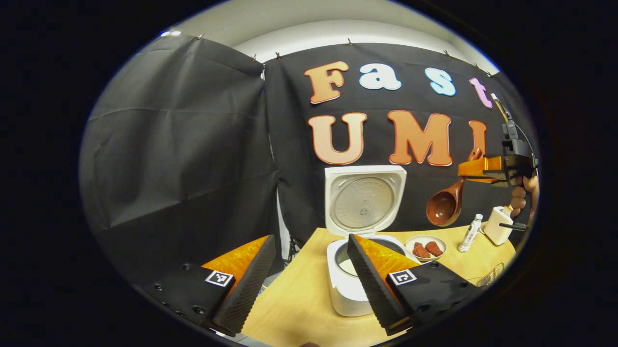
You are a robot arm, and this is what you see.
**Question:** Need depth of the surface at (x=278, y=183) from the camera. (Unit: centimeters) Just the number.
**Answer:** 109.5

**Question:** what is distance of the surface at (x=203, y=231) to the camera
(Unit: centimeters) Just the number.
**Answer:** 54.1

**Question:** What's the straight distance from the surface at (x=203, y=231) over to the surface at (x=283, y=218)? (Unit: centimeters) Just the number.
**Answer:** 67.8

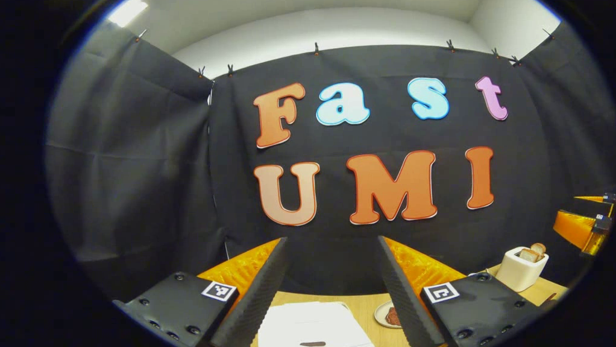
**Question:** Need depth of the surface at (x=345, y=96) from the camera. (Unit: centimeters) Just the number.
**Answer:** 79.3

**Question:** what is distance of the surface at (x=498, y=159) to the camera
(Unit: centimeters) Just the number.
**Answer:** 51.3

**Question:** What's the straight distance from the surface at (x=407, y=114) over to the surface at (x=431, y=58)? (Unit: centimeters) Just the number.
**Answer:** 41.4

